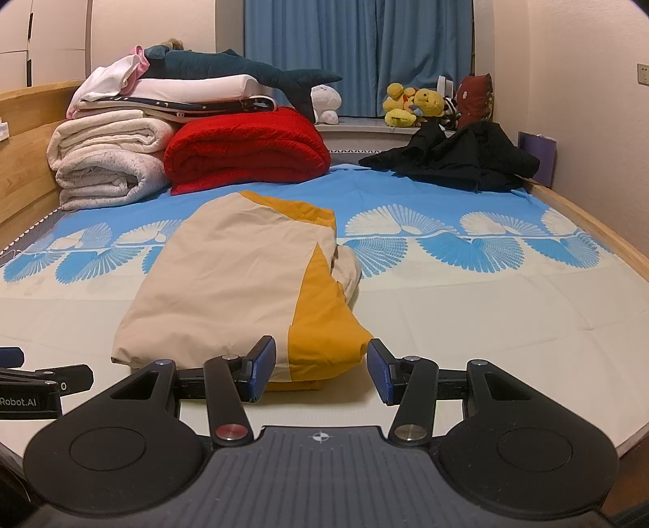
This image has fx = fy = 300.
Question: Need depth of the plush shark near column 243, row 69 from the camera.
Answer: 96.7 centimetres

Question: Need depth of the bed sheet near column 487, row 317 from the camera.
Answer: 41.8 centimetres

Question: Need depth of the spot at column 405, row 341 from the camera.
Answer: 38.8 centimetres

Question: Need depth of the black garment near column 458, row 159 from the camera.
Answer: 100.6 centimetres

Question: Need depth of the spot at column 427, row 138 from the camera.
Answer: 112.6 centimetres

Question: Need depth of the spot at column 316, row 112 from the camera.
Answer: 141.4 centimetres

